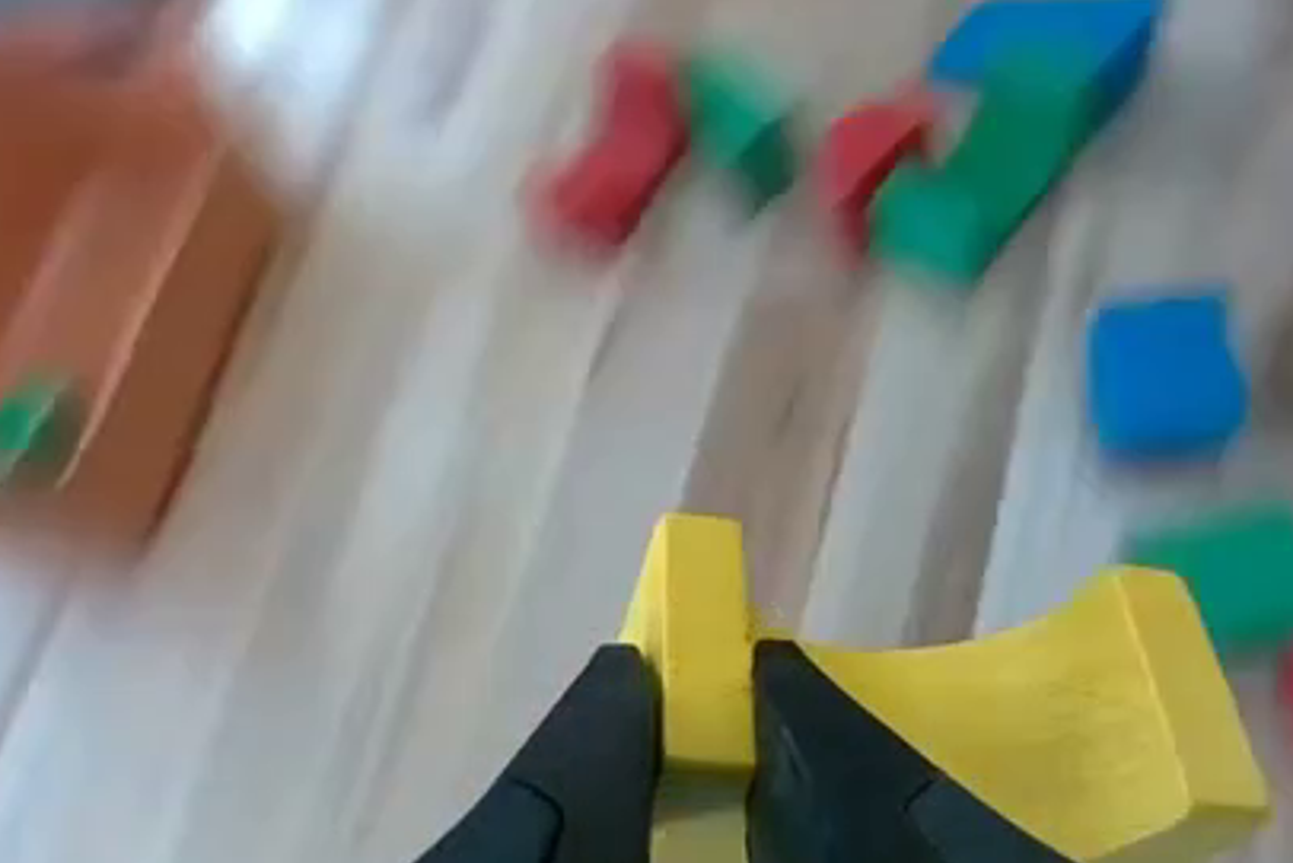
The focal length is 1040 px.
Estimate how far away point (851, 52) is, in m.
0.340
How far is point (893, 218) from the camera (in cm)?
29.0
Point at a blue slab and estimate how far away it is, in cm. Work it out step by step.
Pixel: (1167, 383)
Edges: (1159, 296), (1172, 458)
Size in the image = sqrt((1172 - 1159)^2 + (458 - 296)^2) = 163 px
Real size ≈ 4.1 cm
Distance from the camera = focal length * real size / size in the image = 1040 * 4.1 / 163 = 26.2 cm
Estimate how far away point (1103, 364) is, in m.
0.257
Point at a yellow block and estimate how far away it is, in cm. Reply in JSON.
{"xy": [1074, 718], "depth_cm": 11.8}
